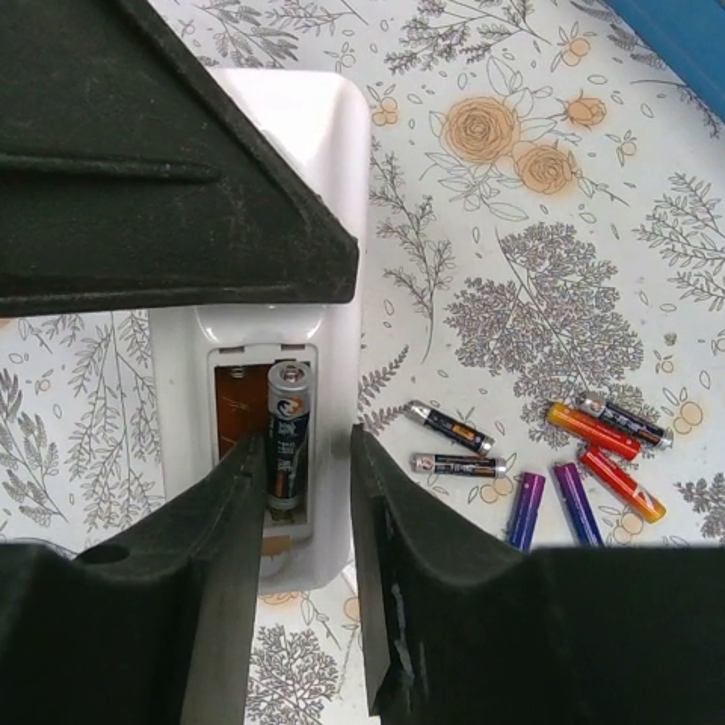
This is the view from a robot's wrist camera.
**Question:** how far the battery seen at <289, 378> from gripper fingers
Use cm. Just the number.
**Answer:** 2.4

